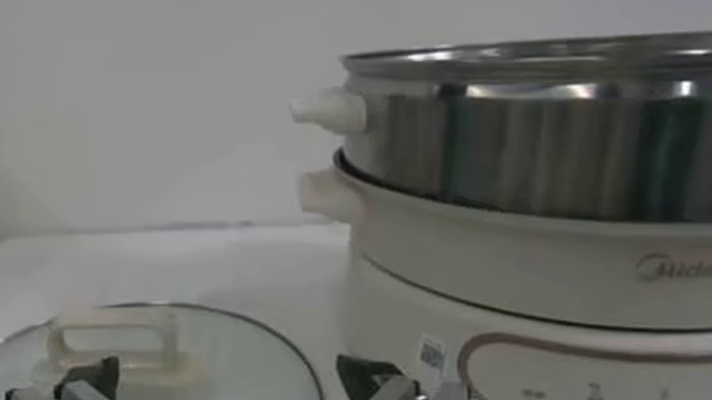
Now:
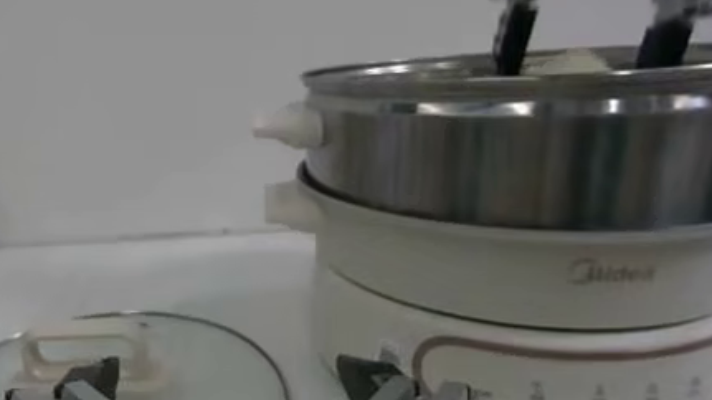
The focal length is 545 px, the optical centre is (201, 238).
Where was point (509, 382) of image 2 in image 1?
[563, 383]
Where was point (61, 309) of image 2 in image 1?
[83, 298]
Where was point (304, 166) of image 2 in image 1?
[341, 153]
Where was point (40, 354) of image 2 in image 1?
[65, 343]
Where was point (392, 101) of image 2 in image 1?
[440, 83]
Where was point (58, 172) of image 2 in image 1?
[79, 158]
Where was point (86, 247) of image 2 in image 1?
[107, 234]
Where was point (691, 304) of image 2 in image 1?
out of view
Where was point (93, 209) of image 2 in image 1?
[114, 196]
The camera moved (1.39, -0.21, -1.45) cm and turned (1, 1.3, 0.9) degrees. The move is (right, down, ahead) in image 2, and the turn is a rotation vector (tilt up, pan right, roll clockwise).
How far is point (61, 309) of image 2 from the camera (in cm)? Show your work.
Match in image 1: (83, 298)
Lens distortion: small
Without the rotation = (83, 298) rotated by (-1, -1.3, -0.9) degrees = (71, 310)
Parallax in x = 71 - 61 = 10 px
Pixels from centre = 71 - 201 = -130 px
Depth = (focal length × move right - pixels from centre × move ahead) / parallax = (545 × 1.39 - (-130) × (-1.45)) / 10 = (757.55 - 188.5) / 10 = 569.05 / 10 = 56.9 cm
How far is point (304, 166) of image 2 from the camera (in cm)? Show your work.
Match in image 1: (341, 153)
Lens distortion: small
Without the rotation = (341, 153) rotated by (-1, -1.3, -0.9) degrees = (326, 161)
Parallax in x = 326 - 304 = 22 px
Pixels from centre = 326 - 201 = 125 px
Depth = (focal length × move right - pixels from centre × move ahead) / parallax = (545 × 1.39 - 125 × (-1.45)) / 22 = (757.55 - (-181.25)) / 22 = 938.8 / 22 = 42.7 cm
